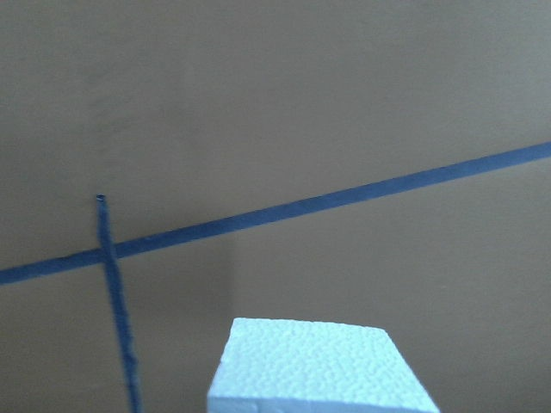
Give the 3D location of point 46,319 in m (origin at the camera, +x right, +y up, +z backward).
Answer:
(-0.145, -0.070, -0.252)

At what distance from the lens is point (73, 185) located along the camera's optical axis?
0.830ft

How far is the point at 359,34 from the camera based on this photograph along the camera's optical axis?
0.259 metres

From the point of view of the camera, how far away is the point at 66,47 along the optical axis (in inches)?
9.95

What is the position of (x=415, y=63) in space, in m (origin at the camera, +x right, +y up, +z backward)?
(0.091, 0.095, -0.261)

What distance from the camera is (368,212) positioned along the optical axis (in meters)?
0.260

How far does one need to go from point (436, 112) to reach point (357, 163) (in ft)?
0.202

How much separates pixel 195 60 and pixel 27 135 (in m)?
0.116

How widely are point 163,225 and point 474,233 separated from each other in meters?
0.202

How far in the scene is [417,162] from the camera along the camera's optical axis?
261 mm

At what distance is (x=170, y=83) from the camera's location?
0.837ft

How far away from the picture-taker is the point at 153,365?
254 mm

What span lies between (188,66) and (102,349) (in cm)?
18.8

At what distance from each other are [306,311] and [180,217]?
0.101 m

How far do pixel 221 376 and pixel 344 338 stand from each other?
46mm

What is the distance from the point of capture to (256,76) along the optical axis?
0.257 meters

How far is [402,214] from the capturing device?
0.855 ft

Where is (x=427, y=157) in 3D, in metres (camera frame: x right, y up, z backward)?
(0.099, 0.034, -0.261)
